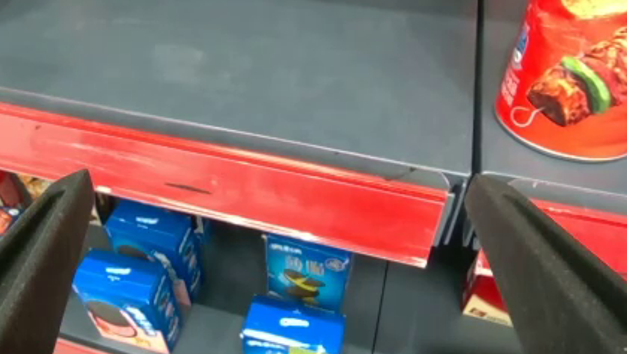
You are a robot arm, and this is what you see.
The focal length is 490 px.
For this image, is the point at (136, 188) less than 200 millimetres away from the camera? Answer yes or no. no
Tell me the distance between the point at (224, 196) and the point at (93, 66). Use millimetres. Straight line: 121 millimetres.
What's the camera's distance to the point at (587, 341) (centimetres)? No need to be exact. It's 8 centimetres away.
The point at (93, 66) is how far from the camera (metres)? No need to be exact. It's roughly 0.29 metres from the lens.
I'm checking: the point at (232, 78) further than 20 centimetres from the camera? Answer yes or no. yes
